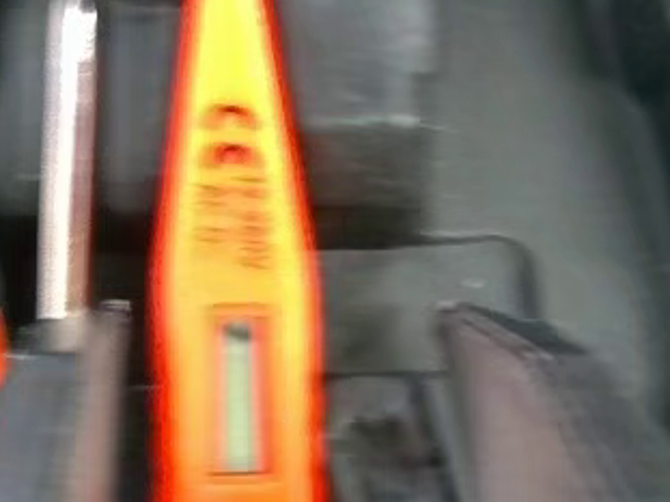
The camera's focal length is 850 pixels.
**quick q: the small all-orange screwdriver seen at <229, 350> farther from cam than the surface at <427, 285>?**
No.

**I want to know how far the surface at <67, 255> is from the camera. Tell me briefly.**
The camera sees the surface at <67, 255> at a depth of 10.1 cm.

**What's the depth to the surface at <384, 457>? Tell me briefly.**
The surface at <384, 457> lies at roughly 9.8 cm from the camera.

